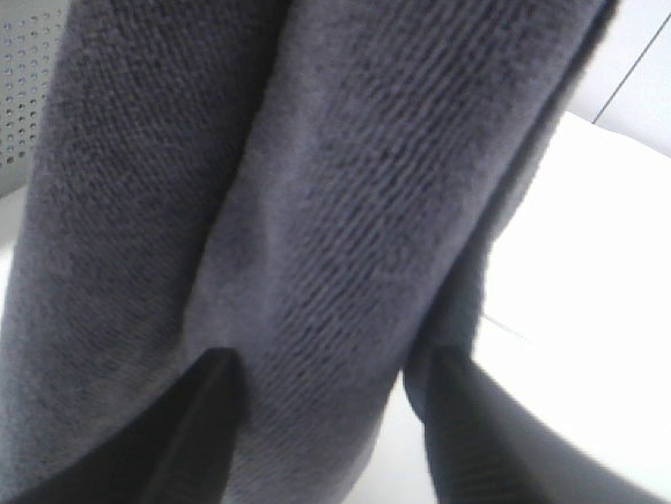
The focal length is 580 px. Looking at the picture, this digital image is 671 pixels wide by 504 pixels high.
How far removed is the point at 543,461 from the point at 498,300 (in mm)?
450

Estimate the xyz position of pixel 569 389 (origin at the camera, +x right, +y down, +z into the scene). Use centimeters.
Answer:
(18.8, 11.0, 47.2)

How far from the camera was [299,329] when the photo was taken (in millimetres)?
101

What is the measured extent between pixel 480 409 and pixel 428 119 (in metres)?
0.045

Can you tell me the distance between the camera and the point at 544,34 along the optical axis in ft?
0.257

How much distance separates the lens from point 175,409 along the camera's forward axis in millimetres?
90

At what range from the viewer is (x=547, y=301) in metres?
0.534

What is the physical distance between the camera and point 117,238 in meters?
0.102

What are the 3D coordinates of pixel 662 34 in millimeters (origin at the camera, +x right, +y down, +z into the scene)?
(391, -260, 696)

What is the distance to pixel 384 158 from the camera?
86 millimetres

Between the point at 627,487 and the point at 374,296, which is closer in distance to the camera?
the point at 627,487

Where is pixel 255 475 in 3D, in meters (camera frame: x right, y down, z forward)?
(-0.016, 0.045, 0.118)

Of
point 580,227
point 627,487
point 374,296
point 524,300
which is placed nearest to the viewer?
point 627,487

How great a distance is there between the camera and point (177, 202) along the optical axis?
0.102 m

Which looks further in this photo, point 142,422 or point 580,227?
point 580,227

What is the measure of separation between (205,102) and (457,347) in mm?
64

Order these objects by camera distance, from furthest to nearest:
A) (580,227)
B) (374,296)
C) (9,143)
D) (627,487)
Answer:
1. (580,227)
2. (9,143)
3. (374,296)
4. (627,487)

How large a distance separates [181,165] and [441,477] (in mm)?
75

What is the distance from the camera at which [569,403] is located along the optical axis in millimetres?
461

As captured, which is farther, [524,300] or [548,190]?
[548,190]

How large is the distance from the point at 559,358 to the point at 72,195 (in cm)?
46.7

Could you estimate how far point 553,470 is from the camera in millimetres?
75

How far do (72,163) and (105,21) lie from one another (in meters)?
0.024
